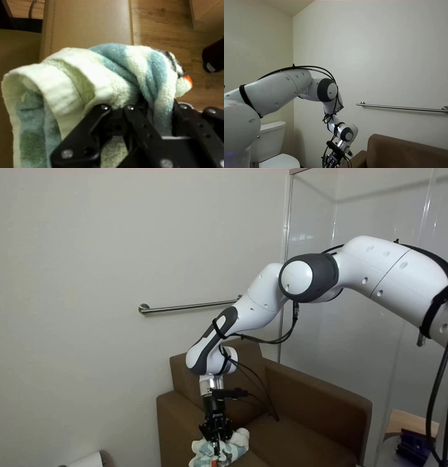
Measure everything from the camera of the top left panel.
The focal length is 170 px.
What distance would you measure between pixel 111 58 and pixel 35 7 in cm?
92.3

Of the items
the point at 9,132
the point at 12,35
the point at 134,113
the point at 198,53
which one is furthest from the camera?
the point at 198,53

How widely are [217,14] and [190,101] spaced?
1.925 feet

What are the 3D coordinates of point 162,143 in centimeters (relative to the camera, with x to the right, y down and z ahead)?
(2.5, 2.9, 8.3)

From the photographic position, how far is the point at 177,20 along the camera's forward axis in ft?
3.891

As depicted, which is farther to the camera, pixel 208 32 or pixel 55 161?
pixel 208 32

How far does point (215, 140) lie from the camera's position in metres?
0.084

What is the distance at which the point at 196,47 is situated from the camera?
1181mm

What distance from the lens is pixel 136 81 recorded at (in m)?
0.147

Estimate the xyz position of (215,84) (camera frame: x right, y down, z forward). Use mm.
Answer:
(723, 2, 1150)

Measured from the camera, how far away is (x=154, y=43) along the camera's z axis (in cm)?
107.3

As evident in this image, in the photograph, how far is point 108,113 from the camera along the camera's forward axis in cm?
12.3

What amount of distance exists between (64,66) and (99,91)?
37mm

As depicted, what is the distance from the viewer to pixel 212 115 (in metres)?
0.113

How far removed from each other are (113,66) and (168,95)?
52 mm

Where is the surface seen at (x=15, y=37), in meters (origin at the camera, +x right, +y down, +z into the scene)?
(-0.217, -0.105, 0.404)

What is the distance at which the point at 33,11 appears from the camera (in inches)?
35.35

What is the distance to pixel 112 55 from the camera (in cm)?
15.0

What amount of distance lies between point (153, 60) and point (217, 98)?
1206 millimetres

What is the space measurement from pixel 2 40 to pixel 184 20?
117.4 cm

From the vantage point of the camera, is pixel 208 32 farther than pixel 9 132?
Yes

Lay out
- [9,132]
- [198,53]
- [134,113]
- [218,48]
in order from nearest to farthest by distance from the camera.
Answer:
[134,113] → [9,132] → [218,48] → [198,53]
